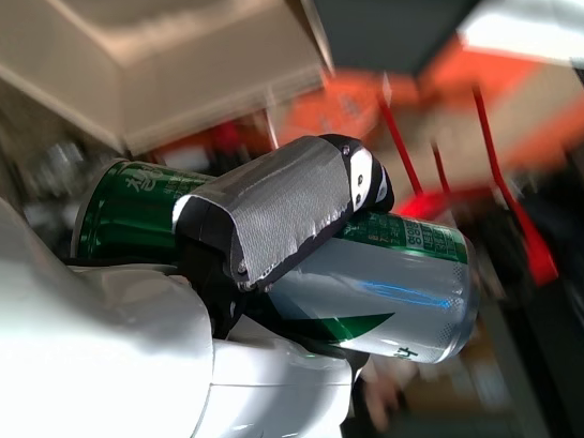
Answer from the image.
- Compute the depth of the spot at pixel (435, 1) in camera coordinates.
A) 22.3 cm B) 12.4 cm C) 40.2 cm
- C
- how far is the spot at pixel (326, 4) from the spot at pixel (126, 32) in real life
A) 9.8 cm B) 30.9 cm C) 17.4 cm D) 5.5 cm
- C
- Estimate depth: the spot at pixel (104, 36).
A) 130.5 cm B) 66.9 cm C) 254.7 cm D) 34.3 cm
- D
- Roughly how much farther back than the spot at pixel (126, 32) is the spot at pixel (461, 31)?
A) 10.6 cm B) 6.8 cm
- A
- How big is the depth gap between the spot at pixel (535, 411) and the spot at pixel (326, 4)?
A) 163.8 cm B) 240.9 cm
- B
